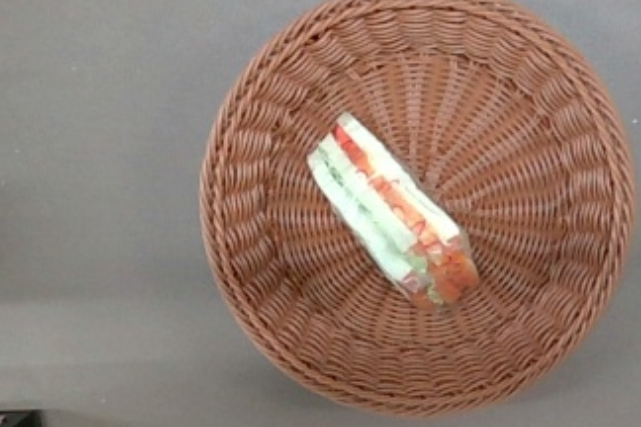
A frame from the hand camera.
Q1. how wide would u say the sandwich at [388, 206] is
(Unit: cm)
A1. 4.7 cm

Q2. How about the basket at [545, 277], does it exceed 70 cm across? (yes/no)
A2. no

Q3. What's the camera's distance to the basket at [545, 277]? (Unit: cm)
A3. 56.0 cm

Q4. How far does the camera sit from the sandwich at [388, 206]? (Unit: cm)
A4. 46.7 cm

